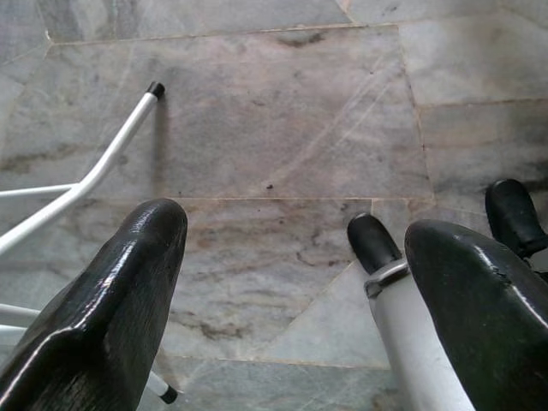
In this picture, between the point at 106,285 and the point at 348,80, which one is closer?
the point at 106,285

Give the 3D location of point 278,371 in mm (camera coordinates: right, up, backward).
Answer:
(2, -324, -678)

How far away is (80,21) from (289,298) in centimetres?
71.0

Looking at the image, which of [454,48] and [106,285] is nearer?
[106,285]

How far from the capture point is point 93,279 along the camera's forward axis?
0.062m

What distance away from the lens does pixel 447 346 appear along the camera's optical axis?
8.2cm

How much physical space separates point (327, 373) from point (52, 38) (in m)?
0.883

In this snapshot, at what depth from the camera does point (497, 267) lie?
0.068m

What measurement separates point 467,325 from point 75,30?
0.881 metres

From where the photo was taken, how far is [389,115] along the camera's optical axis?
642 millimetres

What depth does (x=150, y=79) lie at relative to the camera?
27.35 inches

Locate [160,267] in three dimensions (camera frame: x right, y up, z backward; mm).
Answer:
(-26, -14, -77)

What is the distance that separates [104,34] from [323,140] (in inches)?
19.66

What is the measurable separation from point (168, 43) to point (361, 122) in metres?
0.414

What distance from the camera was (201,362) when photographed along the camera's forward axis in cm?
69.6

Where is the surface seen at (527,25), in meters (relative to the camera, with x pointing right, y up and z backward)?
(0.442, 0.320, -0.614)

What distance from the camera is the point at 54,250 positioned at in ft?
2.389

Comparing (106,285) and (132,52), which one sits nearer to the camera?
(106,285)

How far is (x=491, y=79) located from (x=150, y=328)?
0.730 metres

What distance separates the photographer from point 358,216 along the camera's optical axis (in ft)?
2.134

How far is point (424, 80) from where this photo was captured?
0.634 metres
